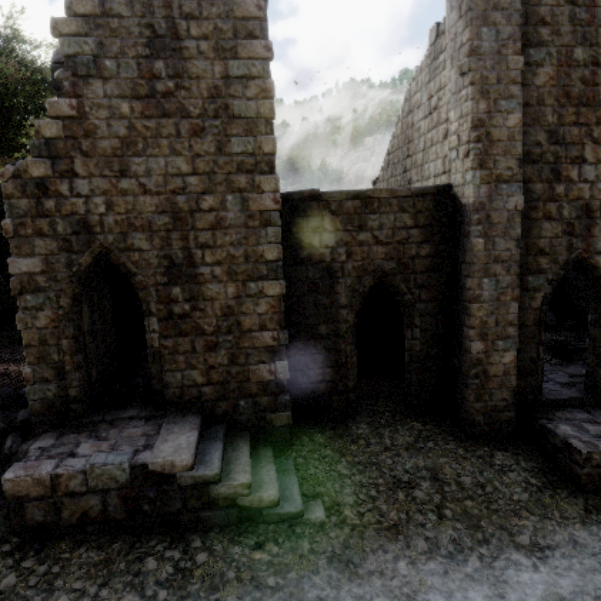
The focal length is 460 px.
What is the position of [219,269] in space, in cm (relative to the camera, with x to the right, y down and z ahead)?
(-192, -76, 1083)

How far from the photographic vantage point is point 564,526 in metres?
9.61

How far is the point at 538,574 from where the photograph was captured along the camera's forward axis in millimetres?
8552

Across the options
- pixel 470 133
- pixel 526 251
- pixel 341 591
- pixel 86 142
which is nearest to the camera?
pixel 341 591

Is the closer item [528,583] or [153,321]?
[528,583]

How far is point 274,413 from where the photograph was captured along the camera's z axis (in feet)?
37.9

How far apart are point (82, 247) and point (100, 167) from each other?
1833 millimetres

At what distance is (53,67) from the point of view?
13.3m

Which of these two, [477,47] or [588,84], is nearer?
[477,47]

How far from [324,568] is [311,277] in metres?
6.71

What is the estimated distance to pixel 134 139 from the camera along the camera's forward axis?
33.4ft

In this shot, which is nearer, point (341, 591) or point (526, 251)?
point (341, 591)

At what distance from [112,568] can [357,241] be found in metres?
8.95

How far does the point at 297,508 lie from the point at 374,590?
80.4 inches

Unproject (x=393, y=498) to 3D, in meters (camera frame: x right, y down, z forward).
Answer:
(2.06, 4.38, 10.17)

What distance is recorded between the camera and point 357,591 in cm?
809

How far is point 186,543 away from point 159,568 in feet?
2.20

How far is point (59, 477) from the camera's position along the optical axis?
8.76m

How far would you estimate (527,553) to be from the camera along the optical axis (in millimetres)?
8955

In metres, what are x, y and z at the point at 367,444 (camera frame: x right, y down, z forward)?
(1.75, 3.72, 11.90)

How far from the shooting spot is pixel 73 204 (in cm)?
1022

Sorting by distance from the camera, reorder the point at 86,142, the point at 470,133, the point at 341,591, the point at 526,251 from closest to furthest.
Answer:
the point at 341,591 → the point at 86,142 → the point at 470,133 → the point at 526,251

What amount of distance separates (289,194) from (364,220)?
2.15 metres
